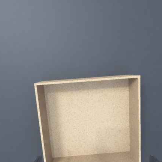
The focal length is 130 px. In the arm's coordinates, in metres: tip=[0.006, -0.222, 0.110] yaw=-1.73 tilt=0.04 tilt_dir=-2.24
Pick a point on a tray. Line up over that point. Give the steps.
Tray: at (90, 123)
Spot straight below the gripper: (87, 120)
Gap right in the picture ≈ 0.003 m
Gap up in the picture ≈ -0.006 m
Picture right, in the arm's axes = (cos(yaw), sin(yaw)) = (cos(-1.73), sin(-1.73)) = (-0.159, -0.987)
Picture up, in the arm's axes = (-sin(yaw), cos(yaw)) = (0.987, -0.159)
Move = gap right × picture right + gap up × picture up = 0.003 × (-0.159, -0.987) + (-0.006) × (0.987, -0.159) = (-0.006, -0.002) m
New position = tip + move = (0.006, -0.222) + (-0.006, -0.002) = (0.000, -0.224) m
Distance to move = √((-0.006)² + (-0.002)²) = 0.006 m
Lined up to begin with (within 0.02 m)? 0.006 < 0.02, so yes
